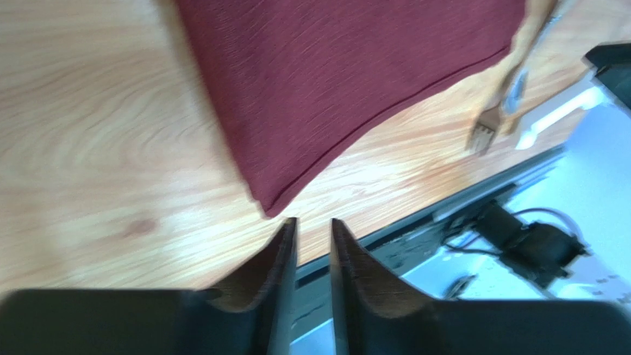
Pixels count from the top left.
Question: Please tell me the depth of pixel column 106, row 121 as seen from the camera.
A) 7.9 centimetres
B) 26.5 centimetres
C) 4.3 centimetres
D) 14.5 centimetres
Answer: D

Question: What's the camera depth reading for pixel column 26, row 266?
A) 16.4 centimetres
B) 48.3 centimetres
C) 9.5 centimetres
D) 28.1 centimetres
Answer: A

Question: Pixel column 466, row 23 is how far from the camera?
A) 25.0 centimetres
B) 45.6 centimetres
C) 83.2 centimetres
D) 151.9 centimetres
Answer: A

Question: Who's closer to the camera, pixel column 550, row 98 or pixel column 435, row 138?
A) pixel column 435, row 138
B) pixel column 550, row 98
Answer: A

Question: what is distance of pixel column 505, row 82 to the camera
A) 35.1 centimetres
B) 19.6 centimetres
C) 62.7 centimetres
D) 11.0 centimetres
Answer: A

Question: i need the depth for pixel column 501, row 85
A) 53.2 centimetres
B) 35.1 centimetres
C) 122.2 centimetres
D) 80.7 centimetres
Answer: B

